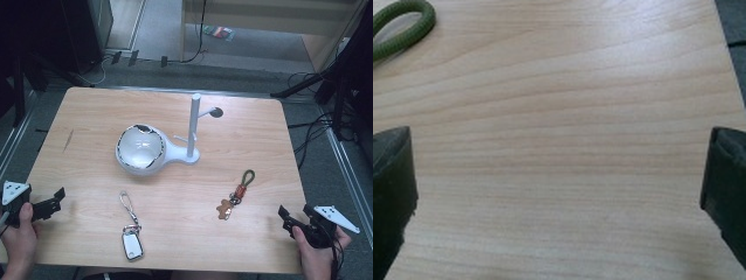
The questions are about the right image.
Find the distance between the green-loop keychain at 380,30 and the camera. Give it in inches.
8.1 in.
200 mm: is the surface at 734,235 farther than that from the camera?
No.
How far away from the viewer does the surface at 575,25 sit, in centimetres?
18.6 cm.
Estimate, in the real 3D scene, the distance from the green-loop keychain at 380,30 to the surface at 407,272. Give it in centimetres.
14.6 cm.
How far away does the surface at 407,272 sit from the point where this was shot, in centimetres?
12.0 cm.
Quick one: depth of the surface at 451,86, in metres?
0.170 m.
